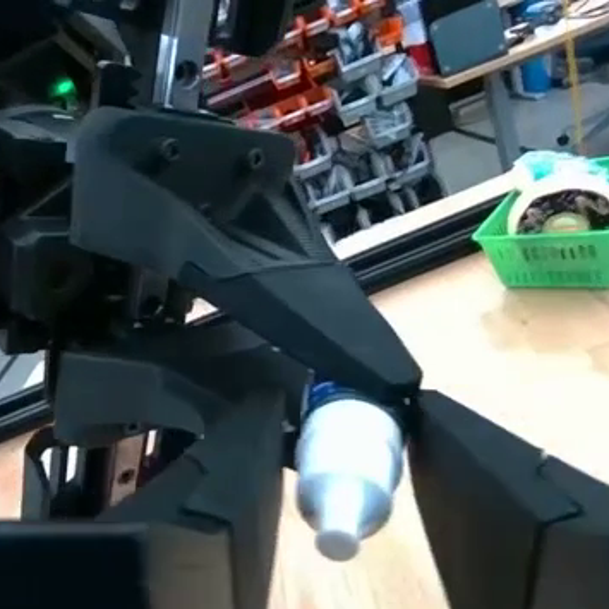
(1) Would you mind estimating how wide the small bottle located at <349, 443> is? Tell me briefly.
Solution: Around 0.015 m across.
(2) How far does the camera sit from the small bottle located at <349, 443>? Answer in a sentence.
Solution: It's roughly 0.083 m from the lens.
